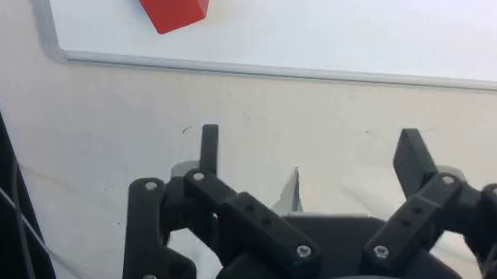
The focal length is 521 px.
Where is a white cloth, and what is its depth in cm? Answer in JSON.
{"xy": [124, 164], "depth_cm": 70.2}
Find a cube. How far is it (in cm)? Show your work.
Location: (175, 10)
Opposite edges: (147, 13), (206, 13)
Apparent size = 206 - 147 = 59 px
Actual size ~ 5.4 cm
Distance from the camera = focal length * actual size / apparent size = 521 * 5.4 / 59 = 47.7 cm
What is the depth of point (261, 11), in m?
0.535
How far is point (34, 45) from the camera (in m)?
0.576
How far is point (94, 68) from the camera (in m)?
0.595
